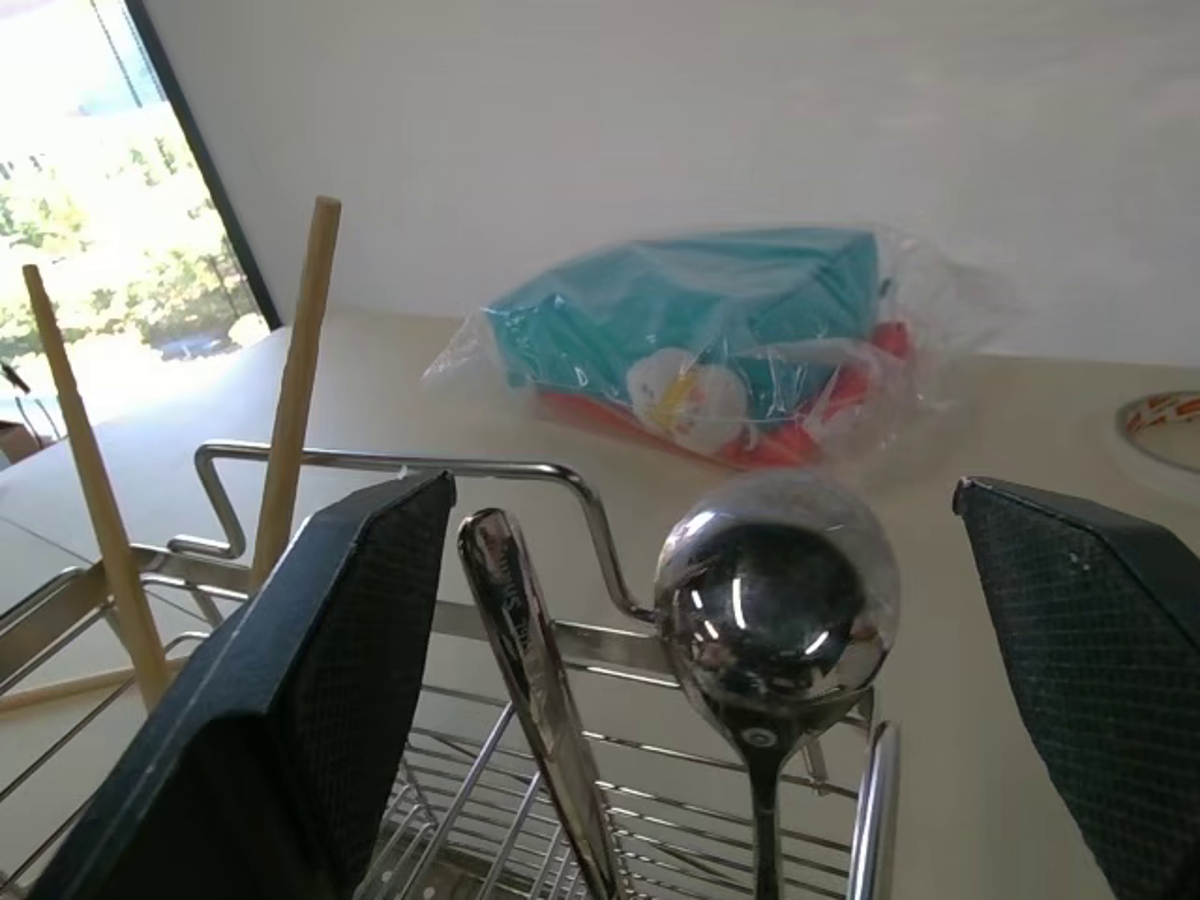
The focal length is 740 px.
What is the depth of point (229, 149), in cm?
99.5
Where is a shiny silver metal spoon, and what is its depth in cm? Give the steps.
Location: (773, 608)
Edge pixels: (699, 709), (890, 639)
Size in pixels = sqrt((890 - 699)**2 + (709 - 639)**2) = 203 px
Actual size ~ 3.1 cm
Distance = focal length * actual size / size in pixels = 740 * 3.1 / 203 = 11.3 cm
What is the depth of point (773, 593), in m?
0.108
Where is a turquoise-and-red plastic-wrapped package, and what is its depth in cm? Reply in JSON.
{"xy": [722, 338], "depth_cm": 42.1}
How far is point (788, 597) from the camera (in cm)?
10.8
